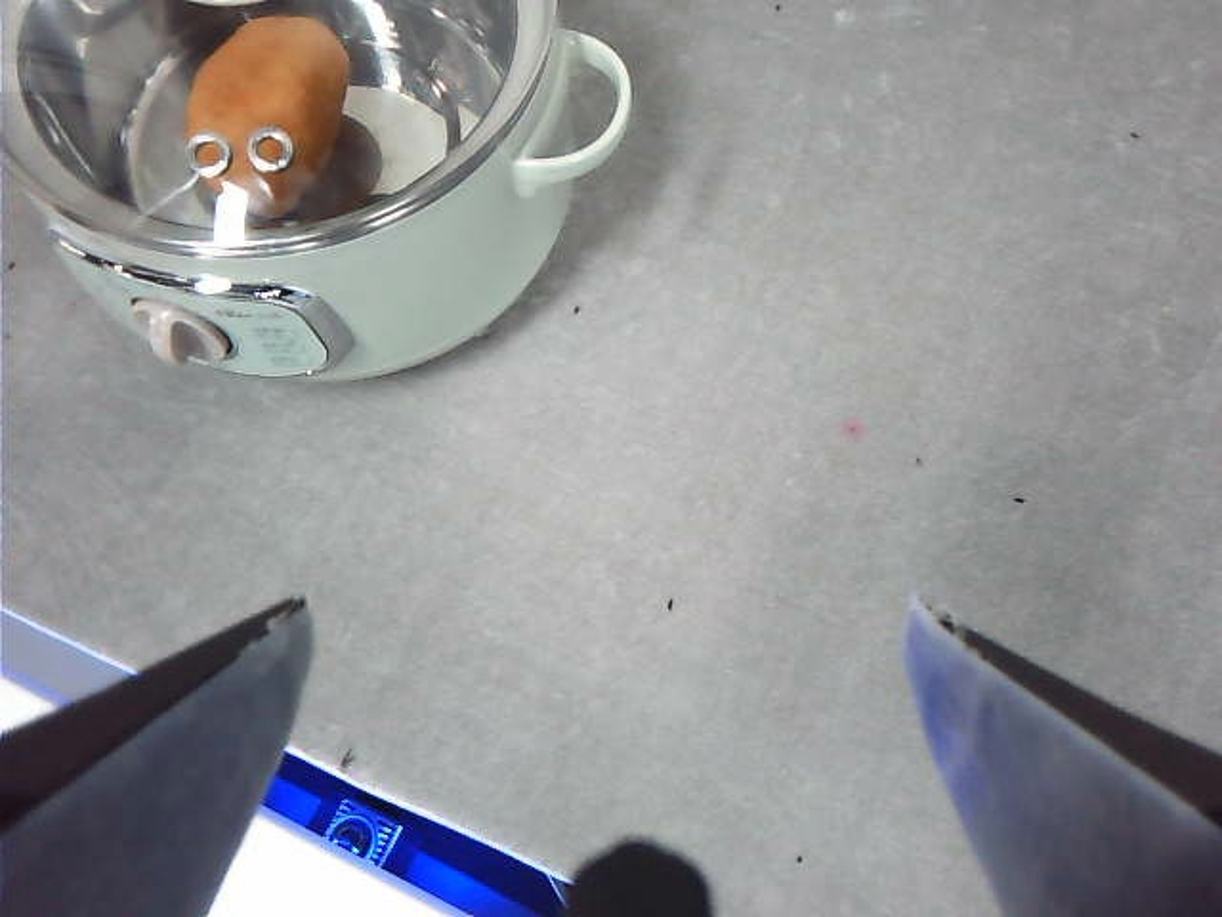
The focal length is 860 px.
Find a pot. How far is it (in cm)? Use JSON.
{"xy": [413, 237], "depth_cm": 34.0}
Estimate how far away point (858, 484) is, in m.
0.444
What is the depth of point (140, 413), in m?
0.438
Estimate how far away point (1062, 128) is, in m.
0.515
